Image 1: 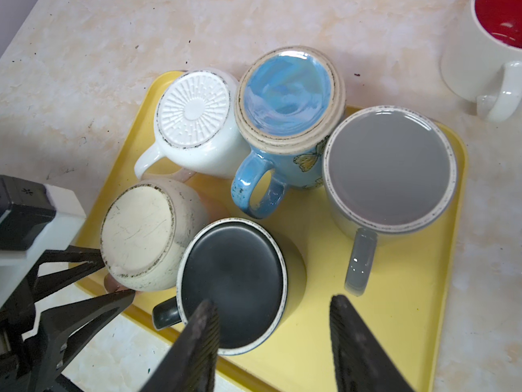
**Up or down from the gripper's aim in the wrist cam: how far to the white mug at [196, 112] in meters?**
0.012 metres up.

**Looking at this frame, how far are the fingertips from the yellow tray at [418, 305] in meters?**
Approx. 0.197 metres.

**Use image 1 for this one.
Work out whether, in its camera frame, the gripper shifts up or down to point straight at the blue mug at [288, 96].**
Up.

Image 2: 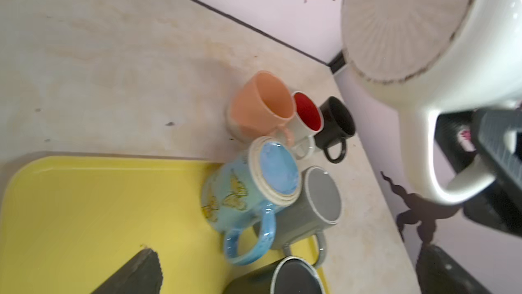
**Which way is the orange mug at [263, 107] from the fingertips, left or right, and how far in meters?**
0.033 metres to the left.

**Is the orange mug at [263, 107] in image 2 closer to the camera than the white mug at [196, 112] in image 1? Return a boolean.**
False

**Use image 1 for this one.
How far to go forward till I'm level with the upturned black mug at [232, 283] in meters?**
Approx. 0.067 metres.

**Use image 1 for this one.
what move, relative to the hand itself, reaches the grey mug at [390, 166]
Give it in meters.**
0.073 metres to the right / 0.010 metres up / 0.080 metres forward.

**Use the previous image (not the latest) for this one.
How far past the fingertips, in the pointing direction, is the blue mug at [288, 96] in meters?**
Approx. 0.131 metres.

